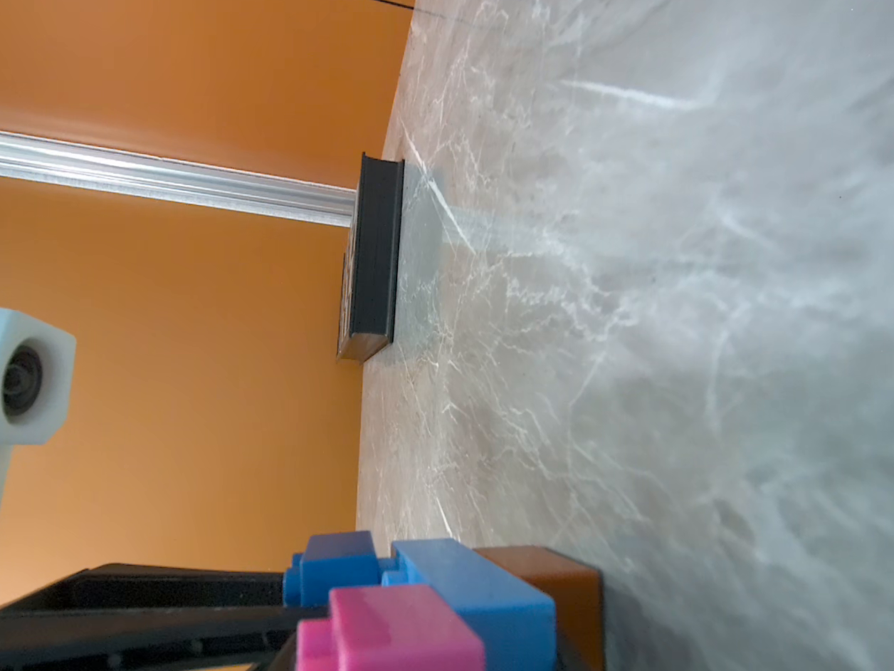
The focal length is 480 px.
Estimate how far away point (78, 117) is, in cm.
63.4
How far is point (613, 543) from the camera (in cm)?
10.3
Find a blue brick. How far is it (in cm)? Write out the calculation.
Position in the image: (337, 561)
Endpoints: (284, 573), (379, 565)
Apparent size = sqrt((379 - 284)^2 + (573 - 565)^2) = 95 px
True size ≈ 2.7 cm
Distance from the camera = focal length * true size / apparent size = 480 * 2.7 / 95 = 13.6 cm
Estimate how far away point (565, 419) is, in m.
0.13
